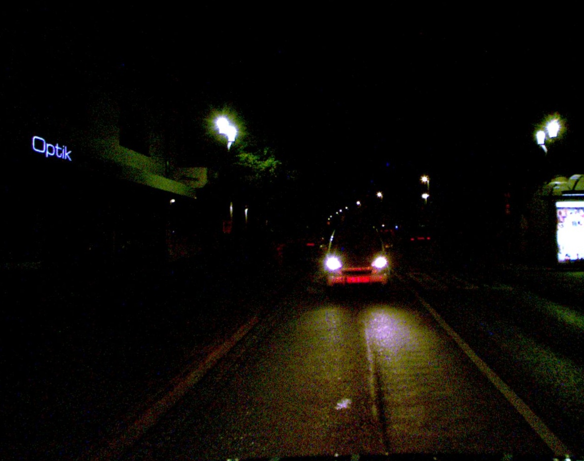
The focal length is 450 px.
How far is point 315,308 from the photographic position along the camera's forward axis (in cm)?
923

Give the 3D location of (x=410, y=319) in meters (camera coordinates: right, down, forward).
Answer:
(2.06, 1.56, 7.69)

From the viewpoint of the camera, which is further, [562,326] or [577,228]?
[577,228]

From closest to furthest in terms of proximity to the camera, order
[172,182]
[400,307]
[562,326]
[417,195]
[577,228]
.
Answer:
1. [562,326]
2. [400,307]
3. [577,228]
4. [172,182]
5. [417,195]

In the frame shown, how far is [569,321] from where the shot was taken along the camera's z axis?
7.25 meters

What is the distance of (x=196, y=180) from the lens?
1933 cm

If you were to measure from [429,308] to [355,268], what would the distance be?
1.91 m

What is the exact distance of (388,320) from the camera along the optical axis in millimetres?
7754

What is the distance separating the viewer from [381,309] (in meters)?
8.84

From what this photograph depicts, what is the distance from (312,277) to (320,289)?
10.3ft

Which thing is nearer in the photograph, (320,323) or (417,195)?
(320,323)

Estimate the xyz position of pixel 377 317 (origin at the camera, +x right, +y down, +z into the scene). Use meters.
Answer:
(1.54, 1.59, 8.08)

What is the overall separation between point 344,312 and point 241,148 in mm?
10997

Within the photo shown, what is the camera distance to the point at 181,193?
58.1 feet

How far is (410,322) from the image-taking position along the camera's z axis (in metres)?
7.47

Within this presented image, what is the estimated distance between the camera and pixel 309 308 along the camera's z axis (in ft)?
30.8

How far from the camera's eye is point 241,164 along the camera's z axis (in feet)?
59.7

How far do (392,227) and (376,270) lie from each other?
174 ft

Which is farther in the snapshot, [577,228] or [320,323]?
[577,228]

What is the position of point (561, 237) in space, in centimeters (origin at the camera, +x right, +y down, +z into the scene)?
(819, 23, 1277)

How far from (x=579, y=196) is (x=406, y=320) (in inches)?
286

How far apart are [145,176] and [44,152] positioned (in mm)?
4461

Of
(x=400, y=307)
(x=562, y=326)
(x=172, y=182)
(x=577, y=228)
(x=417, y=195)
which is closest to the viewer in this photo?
(x=562, y=326)
